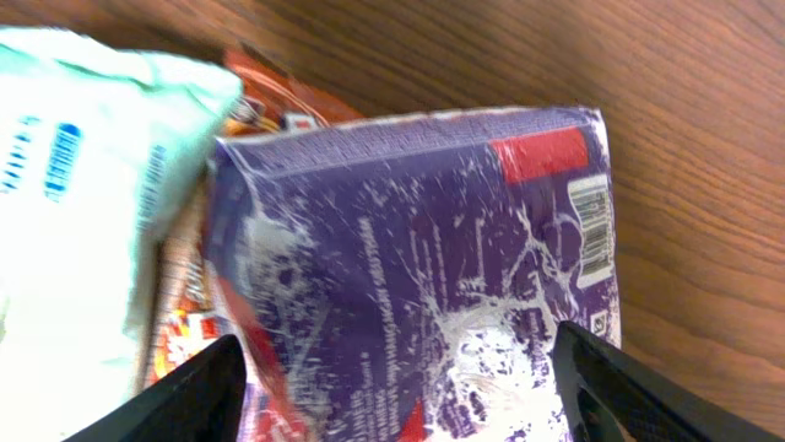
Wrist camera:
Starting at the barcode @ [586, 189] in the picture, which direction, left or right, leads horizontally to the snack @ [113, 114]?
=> Left
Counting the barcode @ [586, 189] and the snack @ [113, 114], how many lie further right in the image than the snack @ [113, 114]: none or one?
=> One
